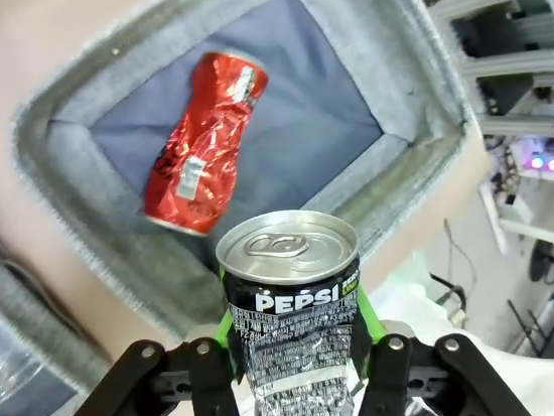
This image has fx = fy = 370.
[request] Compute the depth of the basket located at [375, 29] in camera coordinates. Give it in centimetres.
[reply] 29.2 centimetres
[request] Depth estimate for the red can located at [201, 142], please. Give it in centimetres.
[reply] 23.4 centimetres
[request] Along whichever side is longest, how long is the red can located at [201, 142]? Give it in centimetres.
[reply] 12.0 centimetres
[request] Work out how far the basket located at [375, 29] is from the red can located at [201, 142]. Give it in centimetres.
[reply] 18.8 centimetres
